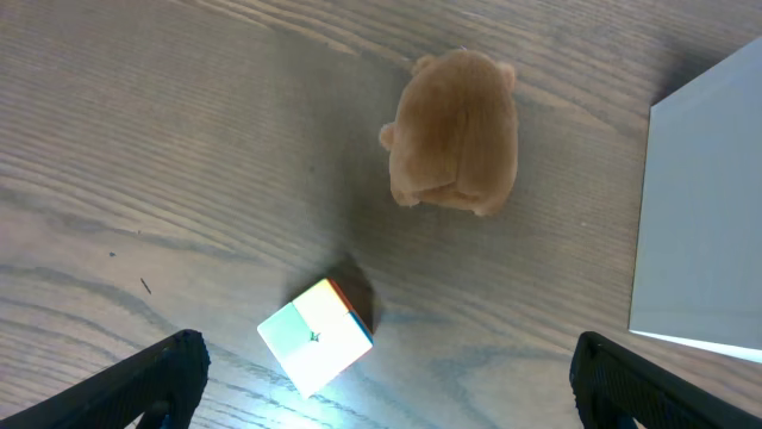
Operator: Is it wrong to say that the small multicoloured cube seen at column 316, row 334 sits right of the plush from the camera's point of view?
Robot: yes
Operator: To bring the plush toward the small multicoloured cube seen at column 316, row 334, should the gripper drag it rightward in the image?
Robot: no
